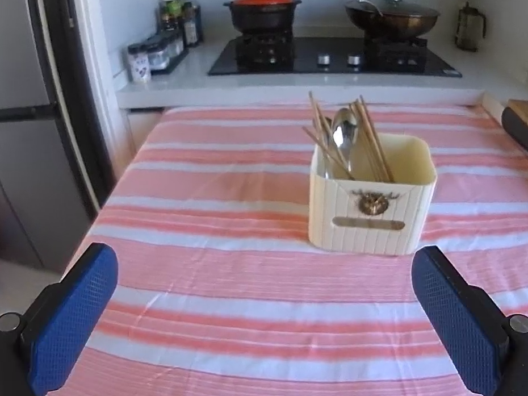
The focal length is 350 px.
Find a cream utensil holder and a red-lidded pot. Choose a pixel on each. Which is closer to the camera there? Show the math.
Cream utensil holder: at (352, 216), depth ≈ 43.4 cm
Red-lidded pot: at (264, 11), depth ≈ 101.6 cm
Depths: 43.4 < 101.6
Closer to the camera: cream utensil holder
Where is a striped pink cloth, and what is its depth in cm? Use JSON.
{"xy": [233, 329], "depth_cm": 37.2}
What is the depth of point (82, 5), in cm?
72.7
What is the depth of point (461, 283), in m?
0.083
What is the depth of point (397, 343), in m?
0.336
